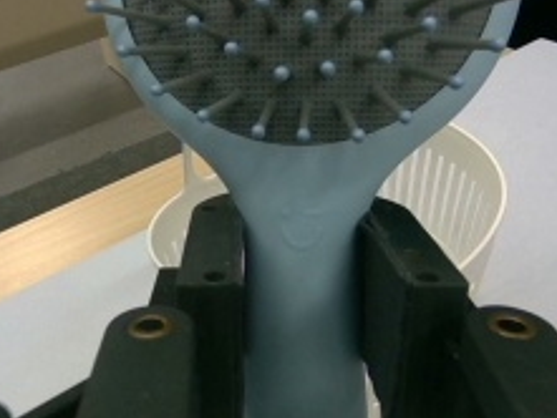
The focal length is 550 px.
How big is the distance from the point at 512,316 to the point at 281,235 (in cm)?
3.6

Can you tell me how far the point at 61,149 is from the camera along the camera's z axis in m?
1.753

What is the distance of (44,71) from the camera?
223.2 centimetres

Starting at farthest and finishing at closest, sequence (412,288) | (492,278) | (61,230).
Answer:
(61,230) → (492,278) → (412,288)

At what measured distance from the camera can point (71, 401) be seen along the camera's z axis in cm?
6.9

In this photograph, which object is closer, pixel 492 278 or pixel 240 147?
pixel 240 147

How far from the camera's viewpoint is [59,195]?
156.1cm

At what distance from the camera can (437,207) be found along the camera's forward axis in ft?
0.956

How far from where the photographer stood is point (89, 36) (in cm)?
159.7

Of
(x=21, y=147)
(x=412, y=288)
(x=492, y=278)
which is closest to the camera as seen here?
(x=412, y=288)

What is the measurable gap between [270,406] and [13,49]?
5.351ft

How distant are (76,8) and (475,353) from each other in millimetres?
1686

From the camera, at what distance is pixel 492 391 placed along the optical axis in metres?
0.063

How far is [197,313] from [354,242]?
3.2 cm

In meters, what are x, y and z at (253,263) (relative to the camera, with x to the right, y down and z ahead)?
(-0.004, 0.009, 0.094)

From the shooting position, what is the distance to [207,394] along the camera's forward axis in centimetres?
8.0

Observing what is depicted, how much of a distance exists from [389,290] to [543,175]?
36.4 cm

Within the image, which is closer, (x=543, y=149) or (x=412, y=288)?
(x=412, y=288)

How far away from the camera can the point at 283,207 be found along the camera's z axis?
90 millimetres

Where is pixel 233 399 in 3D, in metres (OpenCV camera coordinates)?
(-0.007, 0.028, 0.080)

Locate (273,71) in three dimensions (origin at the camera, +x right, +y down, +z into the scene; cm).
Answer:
(-0.1, -2.1, 8.5)
